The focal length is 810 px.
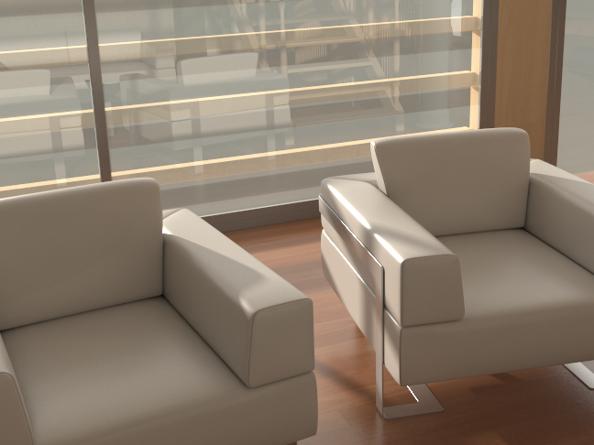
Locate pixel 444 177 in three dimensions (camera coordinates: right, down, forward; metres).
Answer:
(0.51, -0.16, 2.86)

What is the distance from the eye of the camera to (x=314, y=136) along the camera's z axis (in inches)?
167

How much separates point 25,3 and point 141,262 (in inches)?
68.1

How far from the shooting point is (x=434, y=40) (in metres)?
4.36

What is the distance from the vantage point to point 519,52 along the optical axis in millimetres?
4595

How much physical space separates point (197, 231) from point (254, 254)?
1431mm

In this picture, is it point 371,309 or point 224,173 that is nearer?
point 371,309

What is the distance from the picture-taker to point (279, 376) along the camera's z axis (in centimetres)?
201

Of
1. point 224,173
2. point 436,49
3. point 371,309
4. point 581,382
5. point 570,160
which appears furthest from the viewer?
point 570,160

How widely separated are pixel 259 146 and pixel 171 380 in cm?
229

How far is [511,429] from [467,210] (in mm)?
787

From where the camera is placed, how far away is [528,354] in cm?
239

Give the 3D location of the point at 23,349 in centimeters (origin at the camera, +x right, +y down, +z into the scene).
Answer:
(-73, 34, 216)

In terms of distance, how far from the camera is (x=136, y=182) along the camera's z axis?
2.44 metres

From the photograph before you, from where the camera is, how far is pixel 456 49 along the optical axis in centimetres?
443

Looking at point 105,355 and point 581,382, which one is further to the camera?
point 581,382

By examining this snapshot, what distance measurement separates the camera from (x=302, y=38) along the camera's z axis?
4.07m

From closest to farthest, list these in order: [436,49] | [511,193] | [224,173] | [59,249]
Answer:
[59,249] < [511,193] < [224,173] < [436,49]

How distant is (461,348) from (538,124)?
2.79 metres

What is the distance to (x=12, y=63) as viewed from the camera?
3.59 meters

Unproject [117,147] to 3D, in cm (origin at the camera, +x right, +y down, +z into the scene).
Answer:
(-86, -36, 386)

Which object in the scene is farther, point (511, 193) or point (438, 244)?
point (511, 193)

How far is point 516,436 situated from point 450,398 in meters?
0.26
